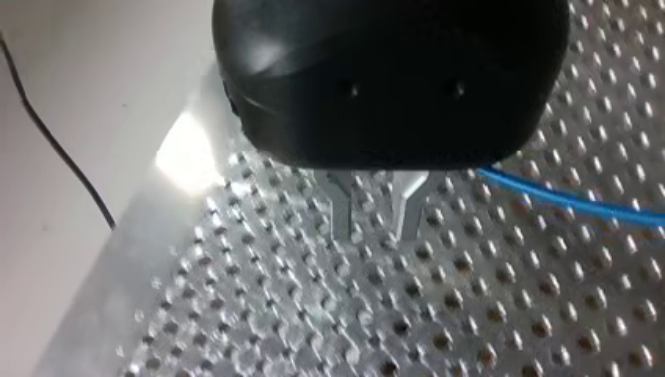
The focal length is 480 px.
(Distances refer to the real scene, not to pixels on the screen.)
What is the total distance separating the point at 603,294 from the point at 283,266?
157 millimetres

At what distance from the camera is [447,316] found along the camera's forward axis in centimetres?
22.8

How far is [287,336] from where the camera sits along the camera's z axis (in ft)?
0.79

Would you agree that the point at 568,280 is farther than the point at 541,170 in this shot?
No

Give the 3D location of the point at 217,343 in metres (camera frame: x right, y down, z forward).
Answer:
(-0.063, 0.073, 0.248)

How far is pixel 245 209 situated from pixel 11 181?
4.227ft

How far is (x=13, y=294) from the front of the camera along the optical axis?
1111mm

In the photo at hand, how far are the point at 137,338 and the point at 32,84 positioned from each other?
61.91 inches

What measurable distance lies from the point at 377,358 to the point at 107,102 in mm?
1410

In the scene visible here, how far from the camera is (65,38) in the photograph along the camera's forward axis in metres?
1.60

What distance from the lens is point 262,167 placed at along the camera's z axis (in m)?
0.30

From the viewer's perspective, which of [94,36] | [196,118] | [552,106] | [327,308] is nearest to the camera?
[327,308]

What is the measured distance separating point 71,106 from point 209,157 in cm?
134.7

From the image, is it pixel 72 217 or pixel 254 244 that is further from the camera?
pixel 72 217

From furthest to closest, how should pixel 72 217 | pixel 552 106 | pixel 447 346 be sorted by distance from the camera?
pixel 72 217
pixel 552 106
pixel 447 346

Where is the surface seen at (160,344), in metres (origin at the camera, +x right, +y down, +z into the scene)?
(-0.095, 0.075, 0.255)

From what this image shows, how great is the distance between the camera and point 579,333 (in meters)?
0.21

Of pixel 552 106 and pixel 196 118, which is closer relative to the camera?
pixel 552 106

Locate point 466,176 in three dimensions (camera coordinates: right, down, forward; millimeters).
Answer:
(70, -14, 259)

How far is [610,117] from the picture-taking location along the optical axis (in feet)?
0.84

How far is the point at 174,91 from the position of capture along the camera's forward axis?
4.517 feet

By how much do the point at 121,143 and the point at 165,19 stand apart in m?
0.50

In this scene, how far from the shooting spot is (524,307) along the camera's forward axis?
222 millimetres
